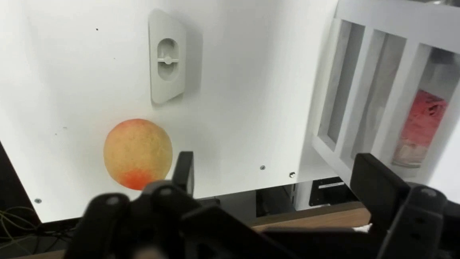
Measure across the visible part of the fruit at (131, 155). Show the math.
Physical span ~ 7.1 cm
Edge pixels: (106, 168), (168, 137)
Span in pixels = sqrt((168 - 106)**2 + (168 - 137)**2) = 69 px
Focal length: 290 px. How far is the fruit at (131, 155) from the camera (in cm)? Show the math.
Depth = focal length * physical span / span in pixels = 290 * 7.1 / 69 = 29.8 cm
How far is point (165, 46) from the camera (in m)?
0.293
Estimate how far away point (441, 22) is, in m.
0.208
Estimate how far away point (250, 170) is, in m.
0.415
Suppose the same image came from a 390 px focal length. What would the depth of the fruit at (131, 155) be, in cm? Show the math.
Depth = focal length * physical span / span in pixels = 390 * 7.1 / 69 = 40.1 cm
